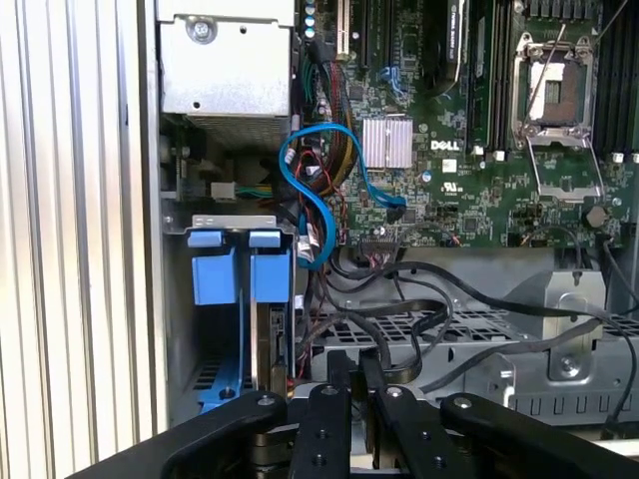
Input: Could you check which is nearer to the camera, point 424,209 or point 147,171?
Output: point 147,171
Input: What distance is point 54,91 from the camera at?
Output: 0.332 m
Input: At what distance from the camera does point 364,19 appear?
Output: 0.330 m
